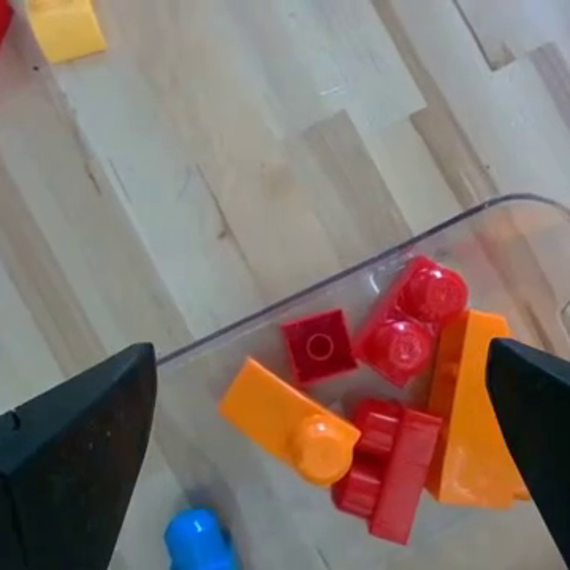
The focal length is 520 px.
- Fingers up or down in cam image for the yellow brick @ (75, 26): up
- fingers to the yellow brick @ (75, 26) forward along the approach axis (metres): 0.202
- lateral gap from the jaws to the yellow brick @ (75, 26) (metres; positive means right): -0.121
